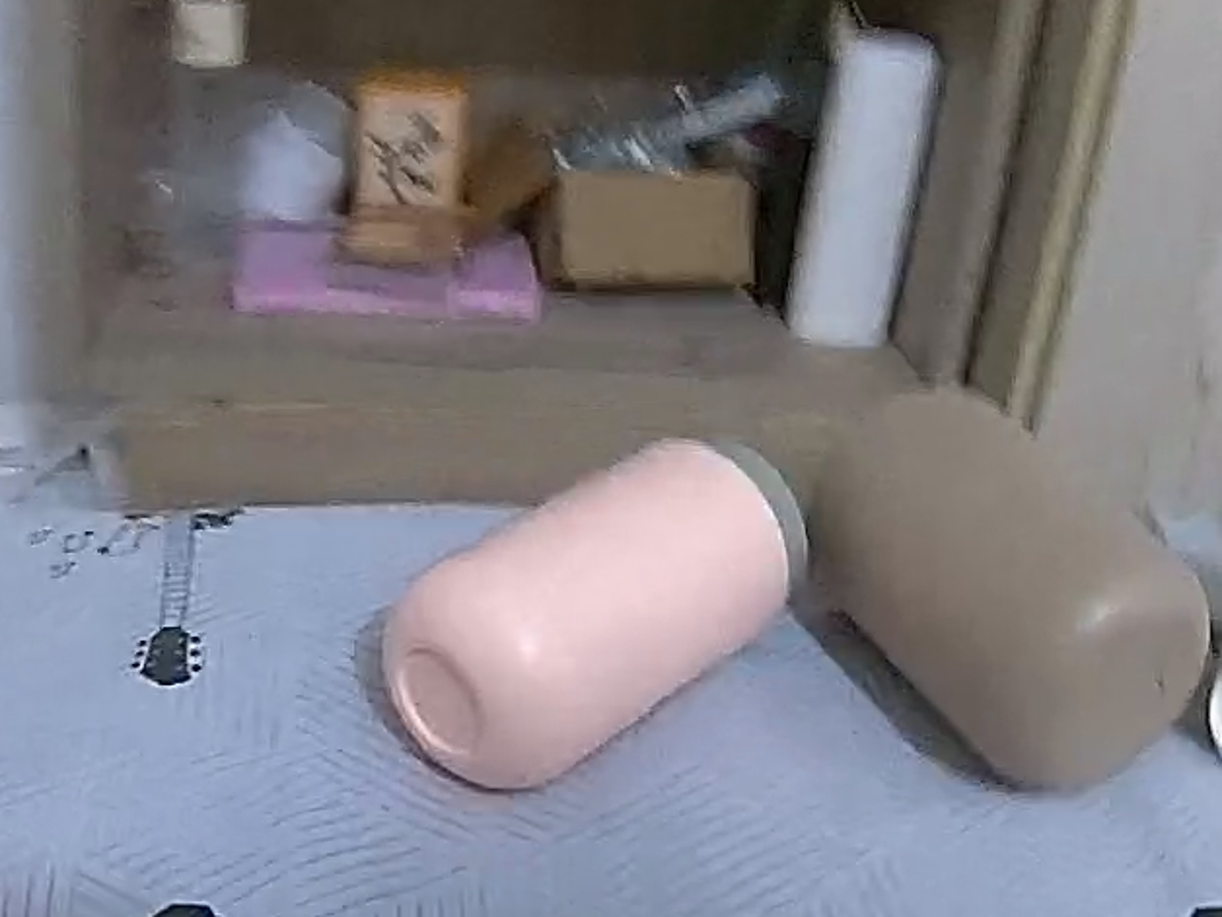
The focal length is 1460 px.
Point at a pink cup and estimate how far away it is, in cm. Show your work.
Position in the image: (652, 569)
Edges: (407, 730), (781, 481)
Span in pixels = √((781 − 407)² + (730 − 481)²) = 449 px
Physical span ≈ 12.1 cm
Depth = focal length × physical span ÷ span in pixels = 1460 × 12.1 ÷ 449 = 39.3 cm
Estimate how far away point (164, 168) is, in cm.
79.4
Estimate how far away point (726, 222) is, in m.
0.846
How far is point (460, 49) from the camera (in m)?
0.909
